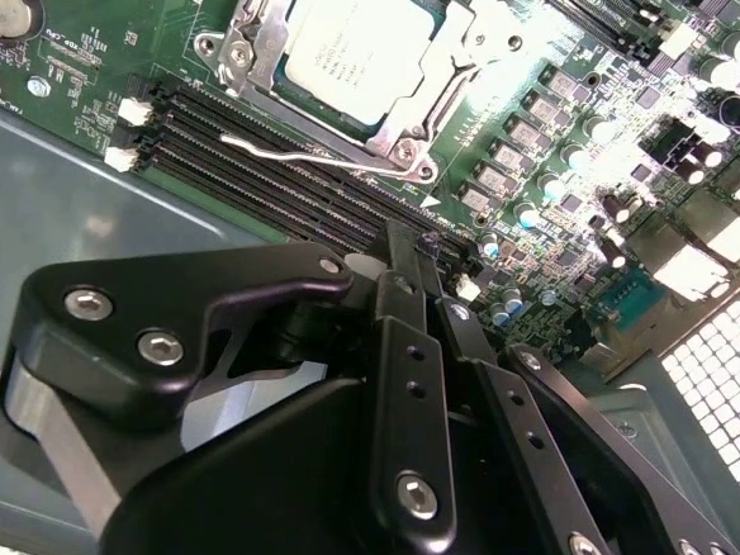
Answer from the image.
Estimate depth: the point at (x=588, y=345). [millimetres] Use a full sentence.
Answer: Seen from the camera, the point at (x=588, y=345) lies at a depth of 220 millimetres.
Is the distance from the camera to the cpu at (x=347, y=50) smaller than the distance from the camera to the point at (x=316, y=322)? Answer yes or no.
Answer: No
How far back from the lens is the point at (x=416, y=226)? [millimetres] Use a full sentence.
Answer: From where the picture was taken, the point at (x=416, y=226) is about 212 millimetres away.
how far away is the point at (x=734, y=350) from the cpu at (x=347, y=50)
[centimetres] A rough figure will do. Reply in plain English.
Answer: Straight-line distance, the cpu at (x=347, y=50) to the point at (x=734, y=350): 17 centimetres.
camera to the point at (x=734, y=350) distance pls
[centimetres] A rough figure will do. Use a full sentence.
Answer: Relative to the camera, the point at (x=734, y=350) sits at a depth of 18 centimetres.
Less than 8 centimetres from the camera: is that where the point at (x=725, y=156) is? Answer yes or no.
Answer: No
